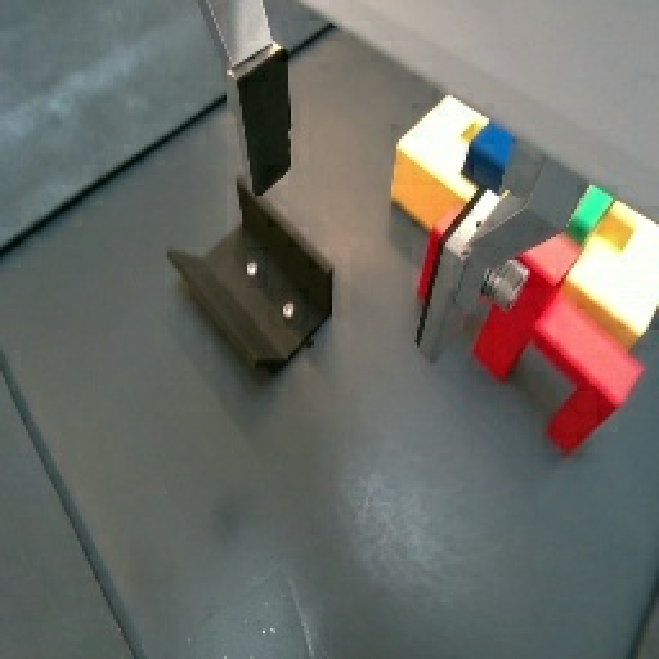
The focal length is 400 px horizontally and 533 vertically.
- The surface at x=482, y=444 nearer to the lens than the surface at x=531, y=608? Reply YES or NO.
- NO
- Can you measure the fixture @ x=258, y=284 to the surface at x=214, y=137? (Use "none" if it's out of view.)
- Best guess: 0.182 m.
